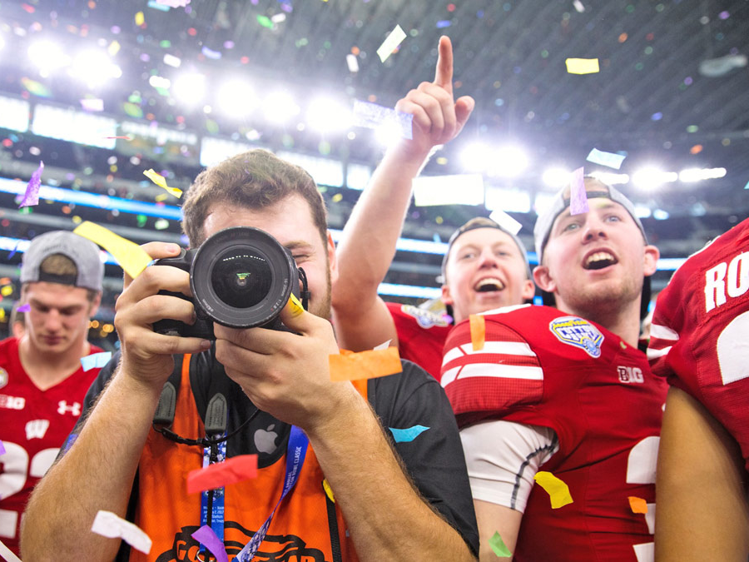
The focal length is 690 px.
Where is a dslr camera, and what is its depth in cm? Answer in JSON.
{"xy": [236, 282], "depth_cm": 57.1}
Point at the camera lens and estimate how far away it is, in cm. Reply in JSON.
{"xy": [241, 277], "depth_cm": 56.9}
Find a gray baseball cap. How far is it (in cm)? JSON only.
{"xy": [66, 249], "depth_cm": 134.6}
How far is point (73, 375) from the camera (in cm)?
127.5
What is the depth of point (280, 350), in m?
0.57
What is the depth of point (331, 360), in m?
0.59
